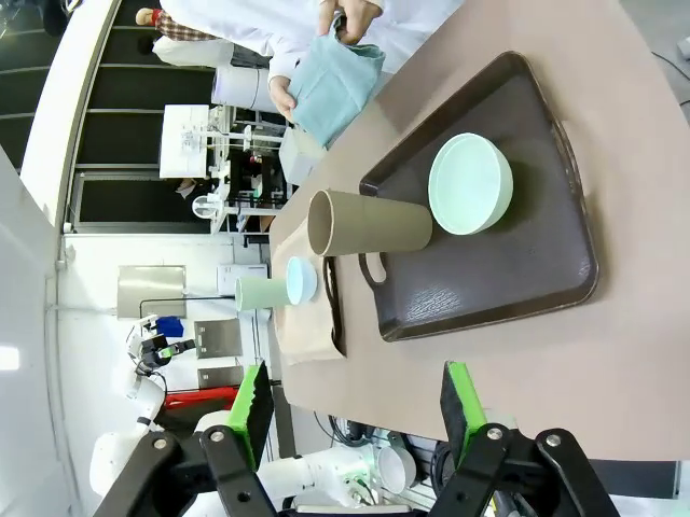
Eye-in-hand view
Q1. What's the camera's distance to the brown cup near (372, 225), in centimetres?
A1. 49.9

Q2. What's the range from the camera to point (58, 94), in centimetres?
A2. 327.9

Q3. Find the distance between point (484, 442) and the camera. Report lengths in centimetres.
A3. 9.3

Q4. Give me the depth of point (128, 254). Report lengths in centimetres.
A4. 373.5

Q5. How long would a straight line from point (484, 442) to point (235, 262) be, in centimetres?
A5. 417.0

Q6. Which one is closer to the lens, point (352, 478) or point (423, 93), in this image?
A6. point (423, 93)

